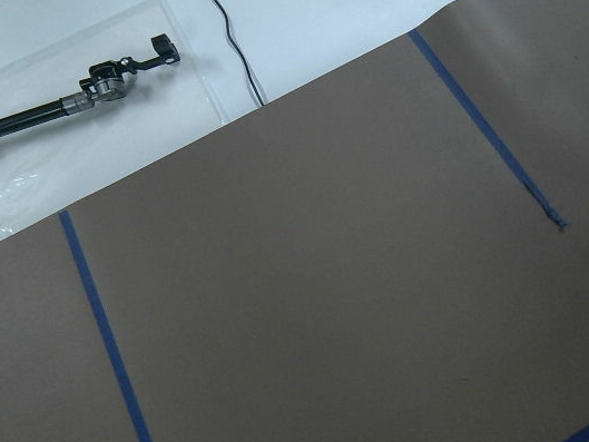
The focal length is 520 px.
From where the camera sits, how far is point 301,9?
2.295 ft

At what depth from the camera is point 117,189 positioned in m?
0.524

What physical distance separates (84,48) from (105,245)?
1.158 ft

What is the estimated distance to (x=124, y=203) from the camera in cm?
51.9

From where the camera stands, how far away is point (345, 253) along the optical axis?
474mm

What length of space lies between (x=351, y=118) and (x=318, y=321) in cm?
20.4

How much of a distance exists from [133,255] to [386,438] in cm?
28.3

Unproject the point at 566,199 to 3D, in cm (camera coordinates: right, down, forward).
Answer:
(24.7, -1.9, 46.6)

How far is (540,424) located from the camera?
0.407 metres

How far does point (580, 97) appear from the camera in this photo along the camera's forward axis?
19.57 inches

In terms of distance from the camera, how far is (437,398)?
42.4 cm

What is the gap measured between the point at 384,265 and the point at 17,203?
0.467m

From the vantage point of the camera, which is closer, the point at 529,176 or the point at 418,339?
the point at 418,339

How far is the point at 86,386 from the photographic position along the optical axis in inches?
18.18

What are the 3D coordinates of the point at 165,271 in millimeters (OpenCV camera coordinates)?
(-121, 47, 490)

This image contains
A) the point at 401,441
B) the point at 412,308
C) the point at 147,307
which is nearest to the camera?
the point at 401,441

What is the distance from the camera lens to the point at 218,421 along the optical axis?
1.440 feet

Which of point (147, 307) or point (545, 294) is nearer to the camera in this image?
point (545, 294)

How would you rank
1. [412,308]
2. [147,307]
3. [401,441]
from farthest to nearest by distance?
[147,307] → [412,308] → [401,441]

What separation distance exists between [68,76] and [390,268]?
0.518 meters

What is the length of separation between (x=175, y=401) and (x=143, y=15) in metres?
0.534

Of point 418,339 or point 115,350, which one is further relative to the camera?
point 115,350

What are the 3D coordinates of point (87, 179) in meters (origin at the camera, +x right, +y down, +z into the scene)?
(-0.256, -0.051, 0.649)
